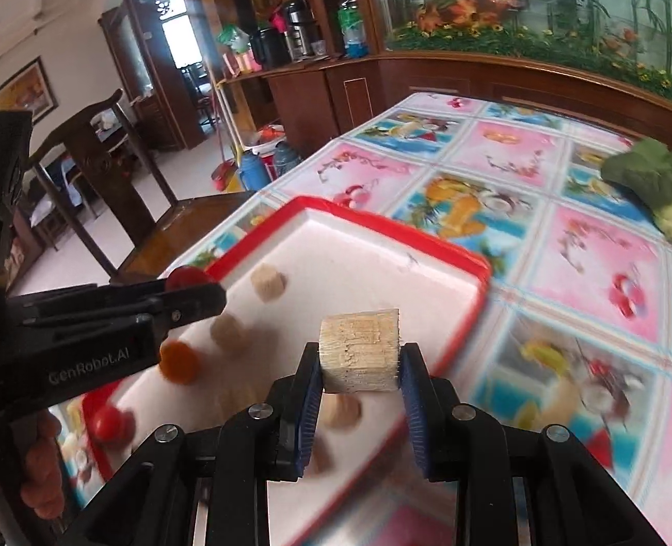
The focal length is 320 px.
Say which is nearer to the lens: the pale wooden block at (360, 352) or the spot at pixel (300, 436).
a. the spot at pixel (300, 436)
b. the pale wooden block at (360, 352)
a.
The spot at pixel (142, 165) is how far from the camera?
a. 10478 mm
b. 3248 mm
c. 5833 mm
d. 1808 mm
b.
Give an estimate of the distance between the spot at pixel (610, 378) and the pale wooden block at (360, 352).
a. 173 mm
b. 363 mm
a.
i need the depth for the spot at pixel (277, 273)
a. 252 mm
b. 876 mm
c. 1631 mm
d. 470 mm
a.
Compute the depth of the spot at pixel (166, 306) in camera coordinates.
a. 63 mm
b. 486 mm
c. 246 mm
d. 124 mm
d.
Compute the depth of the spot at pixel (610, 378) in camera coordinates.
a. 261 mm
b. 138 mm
b.
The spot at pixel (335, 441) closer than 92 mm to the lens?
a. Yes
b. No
b.
